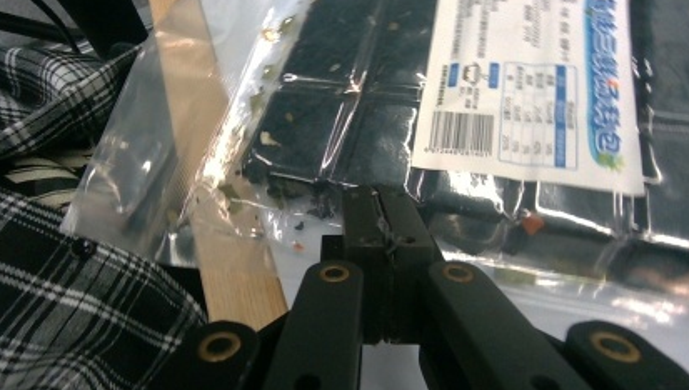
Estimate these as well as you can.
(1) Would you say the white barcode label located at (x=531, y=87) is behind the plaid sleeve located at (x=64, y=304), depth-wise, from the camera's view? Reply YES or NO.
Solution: NO
